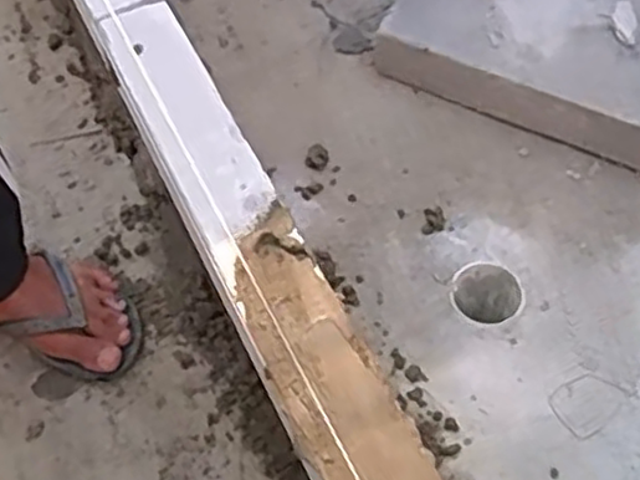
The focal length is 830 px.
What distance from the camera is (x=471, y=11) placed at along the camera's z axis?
1037 mm

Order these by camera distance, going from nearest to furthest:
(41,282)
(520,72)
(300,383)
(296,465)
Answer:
(300,383), (296,465), (41,282), (520,72)

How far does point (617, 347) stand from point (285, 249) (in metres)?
0.390

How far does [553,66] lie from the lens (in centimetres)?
98.0

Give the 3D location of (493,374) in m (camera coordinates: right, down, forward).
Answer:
(0.179, 0.139, 0.840)

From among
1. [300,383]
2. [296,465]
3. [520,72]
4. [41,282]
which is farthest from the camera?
[520,72]

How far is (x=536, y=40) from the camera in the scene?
1.003 m

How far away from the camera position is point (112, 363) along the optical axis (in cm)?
87.1

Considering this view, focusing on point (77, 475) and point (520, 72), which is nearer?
point (77, 475)

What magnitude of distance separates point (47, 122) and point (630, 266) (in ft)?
2.394

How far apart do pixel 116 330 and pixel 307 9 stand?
53.5 centimetres

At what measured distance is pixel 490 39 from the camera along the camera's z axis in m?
1.010

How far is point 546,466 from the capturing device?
781mm

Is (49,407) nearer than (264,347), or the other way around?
(264,347)

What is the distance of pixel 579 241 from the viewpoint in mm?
932

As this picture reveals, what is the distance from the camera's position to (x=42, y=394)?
34.41 inches

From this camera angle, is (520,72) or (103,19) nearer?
(103,19)

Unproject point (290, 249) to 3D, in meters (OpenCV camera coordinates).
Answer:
(-0.024, 0.008, 0.686)

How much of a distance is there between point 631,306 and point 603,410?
133 millimetres

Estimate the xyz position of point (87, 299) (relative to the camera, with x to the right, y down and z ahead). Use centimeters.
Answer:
(-24.8, 6.4, 89.4)

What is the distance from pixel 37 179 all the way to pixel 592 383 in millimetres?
687

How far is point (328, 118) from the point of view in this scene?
104.8 centimetres

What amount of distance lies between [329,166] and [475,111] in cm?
19.5
